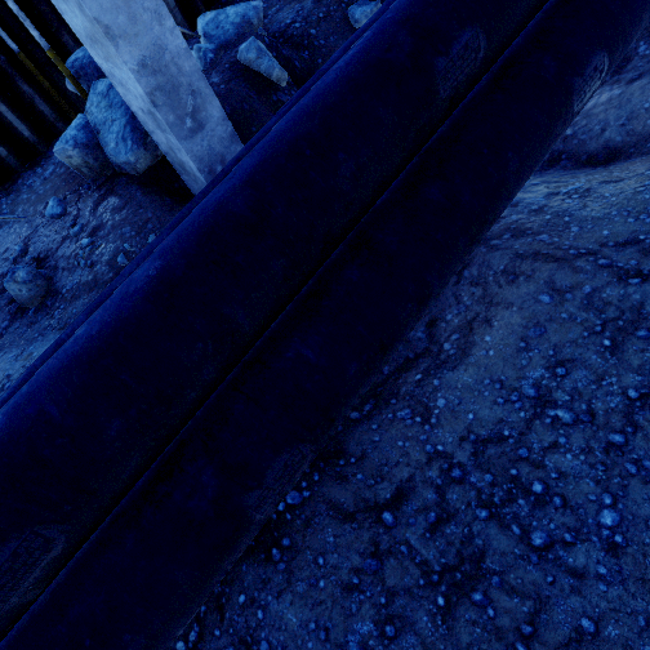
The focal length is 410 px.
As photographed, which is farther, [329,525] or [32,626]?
[329,525]

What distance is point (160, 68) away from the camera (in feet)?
12.0

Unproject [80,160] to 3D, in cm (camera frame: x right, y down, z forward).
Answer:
(-312, -209, 507)

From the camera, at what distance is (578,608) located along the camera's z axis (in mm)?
2212

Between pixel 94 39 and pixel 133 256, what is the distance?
2.07 m

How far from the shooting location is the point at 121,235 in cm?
479

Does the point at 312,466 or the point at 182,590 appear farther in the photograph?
the point at 312,466

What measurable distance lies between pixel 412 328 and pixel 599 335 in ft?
4.44

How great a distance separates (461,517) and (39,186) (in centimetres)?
697

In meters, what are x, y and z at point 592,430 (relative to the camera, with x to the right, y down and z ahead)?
(1.59, 0.64, 2.60)

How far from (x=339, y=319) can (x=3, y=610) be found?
6.45 ft

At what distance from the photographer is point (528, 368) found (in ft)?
9.59

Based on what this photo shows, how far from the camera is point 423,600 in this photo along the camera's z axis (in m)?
2.38

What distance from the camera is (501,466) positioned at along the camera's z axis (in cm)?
264

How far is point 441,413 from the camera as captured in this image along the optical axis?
291cm

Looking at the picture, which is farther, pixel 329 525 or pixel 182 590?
pixel 329 525

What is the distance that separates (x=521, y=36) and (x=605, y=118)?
302 cm

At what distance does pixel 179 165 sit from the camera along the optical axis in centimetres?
451

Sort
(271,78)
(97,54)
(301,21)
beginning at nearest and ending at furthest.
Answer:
1. (97,54)
2. (271,78)
3. (301,21)

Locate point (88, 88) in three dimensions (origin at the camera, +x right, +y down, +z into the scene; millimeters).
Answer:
(-3318, -3299, 5611)

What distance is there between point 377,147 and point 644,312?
210cm

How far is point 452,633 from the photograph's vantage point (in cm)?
228

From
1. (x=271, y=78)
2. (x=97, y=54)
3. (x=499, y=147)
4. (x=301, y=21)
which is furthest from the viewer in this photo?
(x=301, y=21)
